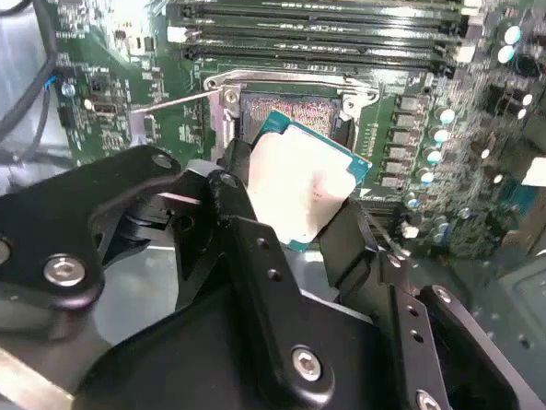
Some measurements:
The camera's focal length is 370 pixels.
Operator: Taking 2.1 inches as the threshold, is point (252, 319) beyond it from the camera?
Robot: Yes.
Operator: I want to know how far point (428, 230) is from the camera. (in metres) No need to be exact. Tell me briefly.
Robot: In this image, the depth of point (428, 230) is roughly 0.27 metres.
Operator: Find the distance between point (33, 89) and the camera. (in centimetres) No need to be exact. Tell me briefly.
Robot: Point (33, 89) is at a depth of 19 centimetres.
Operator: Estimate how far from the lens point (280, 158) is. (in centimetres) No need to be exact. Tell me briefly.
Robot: Point (280, 158) appears at a camera distance of 14 centimetres.
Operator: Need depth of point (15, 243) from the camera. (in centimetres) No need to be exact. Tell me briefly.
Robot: Point (15, 243) lies at roughly 6 centimetres from the camera.
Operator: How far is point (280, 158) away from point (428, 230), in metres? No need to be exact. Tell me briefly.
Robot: A string stretched from point (280, 158) to point (428, 230) would measure 0.18 metres.
